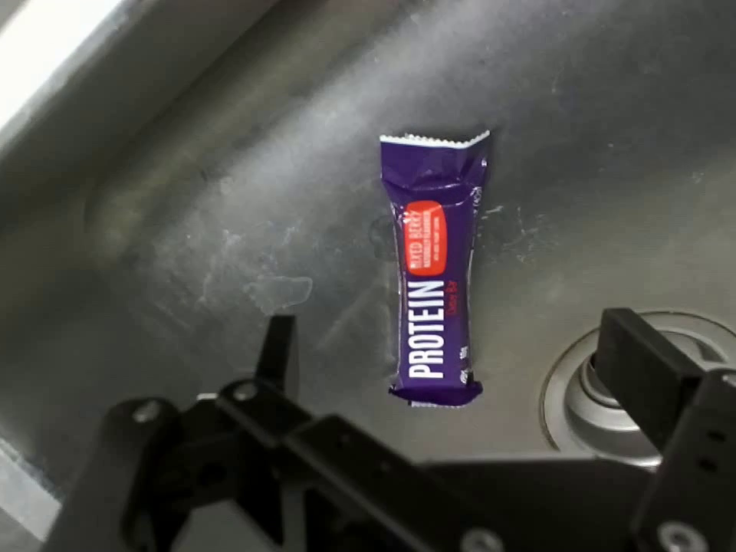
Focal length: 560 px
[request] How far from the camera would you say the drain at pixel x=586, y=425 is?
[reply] Maybe 316 mm.
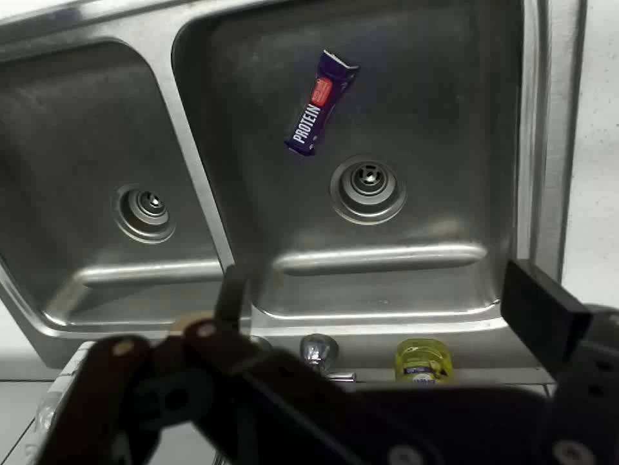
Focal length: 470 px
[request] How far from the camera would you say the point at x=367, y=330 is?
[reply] Maybe 638 mm.
